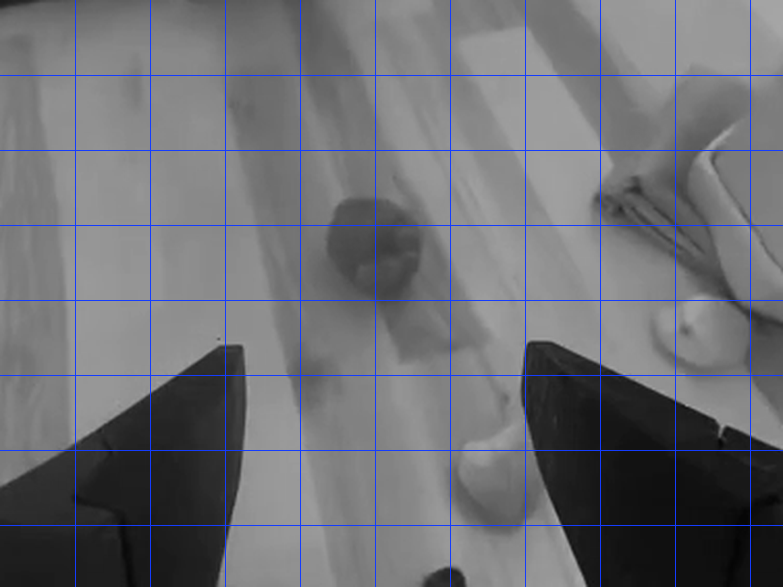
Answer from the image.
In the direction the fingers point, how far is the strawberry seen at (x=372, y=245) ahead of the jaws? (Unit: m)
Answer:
Estimated 0.151 metres.
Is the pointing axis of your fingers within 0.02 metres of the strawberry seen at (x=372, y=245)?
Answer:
No
